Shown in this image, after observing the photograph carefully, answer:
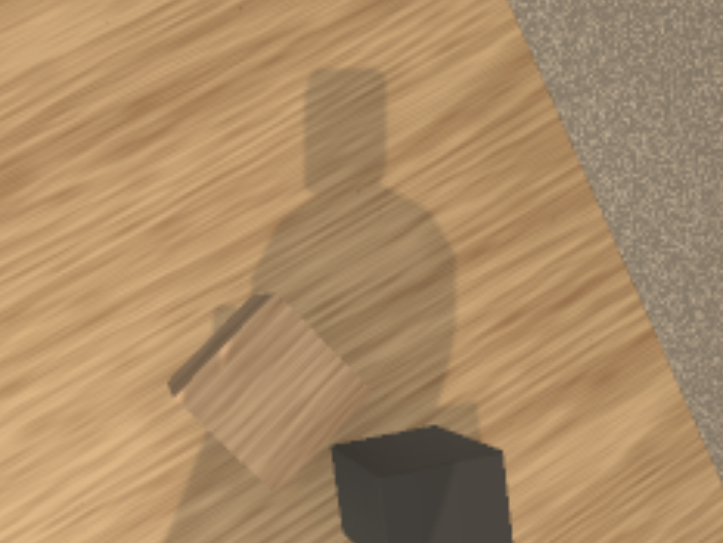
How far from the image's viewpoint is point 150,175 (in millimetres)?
305

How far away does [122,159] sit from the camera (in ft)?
0.989

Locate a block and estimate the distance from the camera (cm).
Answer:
[268, 389], 25.9 cm

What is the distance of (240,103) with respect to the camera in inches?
12.65

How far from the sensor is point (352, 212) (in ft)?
1.103

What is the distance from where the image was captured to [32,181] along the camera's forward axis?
0.944 feet

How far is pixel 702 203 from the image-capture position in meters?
1.560
